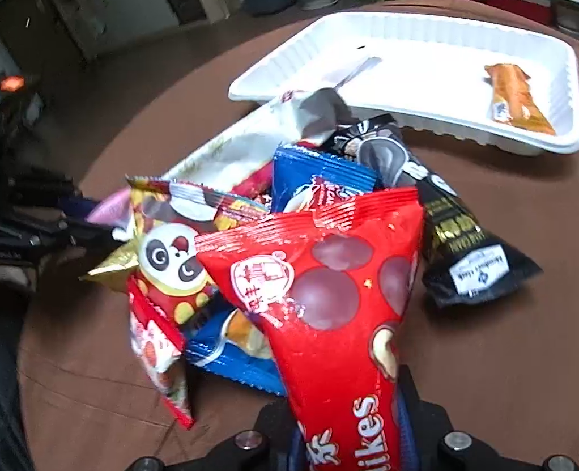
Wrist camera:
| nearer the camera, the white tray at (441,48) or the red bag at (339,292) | the red bag |
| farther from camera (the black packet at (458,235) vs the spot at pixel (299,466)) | the black packet at (458,235) |
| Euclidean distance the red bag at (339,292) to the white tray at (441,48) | 335 millimetres |
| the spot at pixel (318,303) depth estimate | 89 millimetres |
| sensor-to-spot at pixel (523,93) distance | 193 millimetres |
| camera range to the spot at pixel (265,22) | 2148 millimetres |
